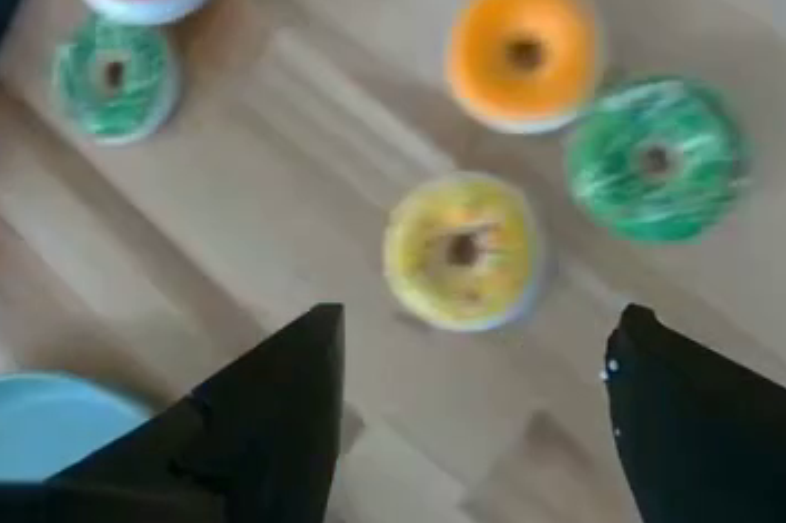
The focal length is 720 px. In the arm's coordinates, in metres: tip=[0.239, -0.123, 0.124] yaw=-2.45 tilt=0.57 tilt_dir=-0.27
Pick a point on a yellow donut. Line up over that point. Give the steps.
Yellow donut: pixel (462, 250)
Where the gripper would land: (591, 321)
Error right in the image ≈ -0.035 m
Error up in the image ≈ 0.022 m
Image right, in the arm's axes = (cos(yaw), sin(yaw)) = (cos(-2.45), sin(-2.45)) = (-0.770, -0.638)
Image up, in the arm's axes = (-sin(yaw), cos(yaw)) = (0.638, -0.770)
Move = error right × image right + error up × image up = -0.035 × (-0.770, -0.638) + 0.022 × (0.638, -0.770) = (0.041, 0.005) m
New position = tip + move = (0.239, -0.123) + (0.041, 0.005) = (0.280, -0.118) m
Length of the move = √(0.041² + 0.005²) = 0.041 m
Lined up before moving (within 0.02 m)? 0.041 ≥ 0.02, so no
